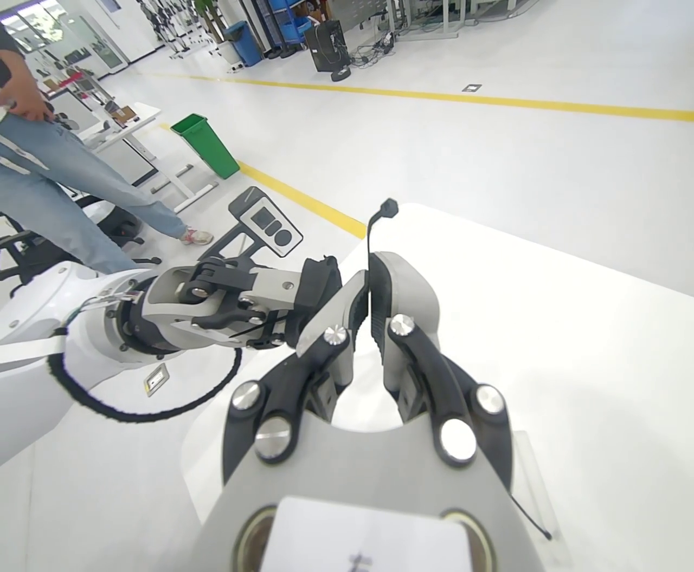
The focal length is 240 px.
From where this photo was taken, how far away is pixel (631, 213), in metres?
Around 1.090 m.
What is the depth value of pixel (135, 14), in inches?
That's 178.7 in.
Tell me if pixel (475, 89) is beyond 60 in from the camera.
yes
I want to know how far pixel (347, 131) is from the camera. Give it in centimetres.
About 218.6 cm.
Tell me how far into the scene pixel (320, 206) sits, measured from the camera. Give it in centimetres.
Around 168.7 cm.
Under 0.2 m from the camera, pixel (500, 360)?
no
